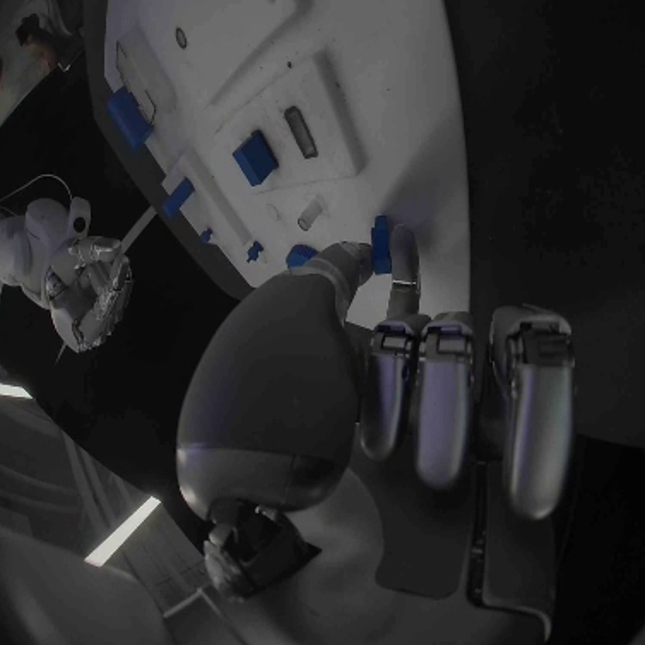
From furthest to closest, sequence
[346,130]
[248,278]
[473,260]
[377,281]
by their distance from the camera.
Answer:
[248,278]
[377,281]
[473,260]
[346,130]

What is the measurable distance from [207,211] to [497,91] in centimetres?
28.0

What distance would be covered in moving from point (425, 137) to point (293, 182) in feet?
0.280

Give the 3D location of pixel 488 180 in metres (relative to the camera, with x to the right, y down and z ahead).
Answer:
(0.073, -0.050, 0.078)

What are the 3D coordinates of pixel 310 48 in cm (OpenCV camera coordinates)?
(-0.9, -9.4, 7.2)

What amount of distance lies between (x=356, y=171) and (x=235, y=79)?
85mm

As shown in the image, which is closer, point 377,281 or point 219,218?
point 377,281

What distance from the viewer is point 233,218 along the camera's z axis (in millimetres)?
236

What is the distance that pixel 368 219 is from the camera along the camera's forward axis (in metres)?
0.136

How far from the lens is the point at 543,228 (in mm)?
73

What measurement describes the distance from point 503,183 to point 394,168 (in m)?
0.053

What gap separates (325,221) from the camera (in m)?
0.163

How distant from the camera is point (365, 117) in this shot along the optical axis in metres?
0.086

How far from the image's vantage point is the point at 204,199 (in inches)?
8.93

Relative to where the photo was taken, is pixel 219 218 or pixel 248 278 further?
pixel 248 278

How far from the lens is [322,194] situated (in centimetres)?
14.3

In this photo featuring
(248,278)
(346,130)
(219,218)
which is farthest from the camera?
(248,278)

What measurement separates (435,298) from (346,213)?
0.262 ft

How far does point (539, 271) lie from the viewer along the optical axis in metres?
0.088

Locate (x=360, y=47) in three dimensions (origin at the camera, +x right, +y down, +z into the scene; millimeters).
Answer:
(12, -85, 63)

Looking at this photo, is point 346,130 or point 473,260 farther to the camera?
point 473,260

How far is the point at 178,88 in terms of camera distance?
0.131 metres

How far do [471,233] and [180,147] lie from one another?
0.917ft
